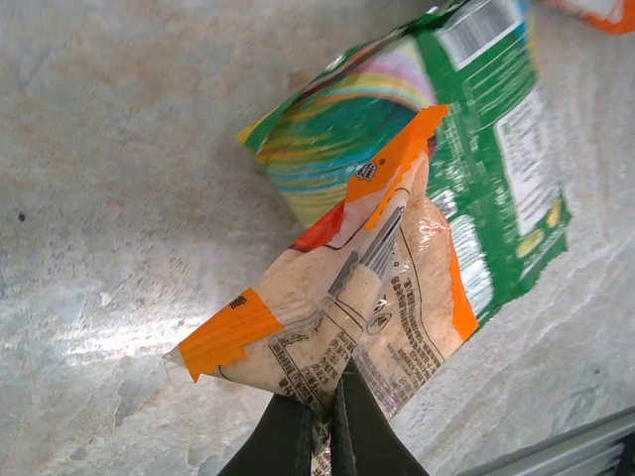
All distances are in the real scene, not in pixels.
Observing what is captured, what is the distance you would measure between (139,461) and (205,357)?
0.11 meters

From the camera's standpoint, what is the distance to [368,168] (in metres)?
0.09

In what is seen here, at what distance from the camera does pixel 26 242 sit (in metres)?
0.12

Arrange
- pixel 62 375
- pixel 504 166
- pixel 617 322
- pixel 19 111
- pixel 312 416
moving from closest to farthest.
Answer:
pixel 312 416
pixel 19 111
pixel 62 375
pixel 504 166
pixel 617 322

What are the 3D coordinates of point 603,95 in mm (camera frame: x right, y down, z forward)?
(169, -85, 227)

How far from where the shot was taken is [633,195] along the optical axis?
26.5 cm

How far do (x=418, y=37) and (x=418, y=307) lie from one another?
0.09m

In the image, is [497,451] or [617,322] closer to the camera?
[497,451]

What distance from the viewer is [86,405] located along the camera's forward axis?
139 millimetres

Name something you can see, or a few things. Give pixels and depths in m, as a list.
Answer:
- green packet [476, 149]: 0.150 m
- small brownish packet [337, 307]: 0.075 m

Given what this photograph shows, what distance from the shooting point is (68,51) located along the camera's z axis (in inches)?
4.48

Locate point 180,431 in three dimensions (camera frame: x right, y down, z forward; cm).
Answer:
(-5.6, 7.8, 15.7)

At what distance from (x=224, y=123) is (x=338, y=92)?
42 millimetres

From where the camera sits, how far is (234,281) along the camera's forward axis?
153mm

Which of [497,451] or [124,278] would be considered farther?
[497,451]

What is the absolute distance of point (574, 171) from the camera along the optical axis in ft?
0.76

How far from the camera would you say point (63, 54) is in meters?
0.11

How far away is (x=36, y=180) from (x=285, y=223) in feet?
0.28
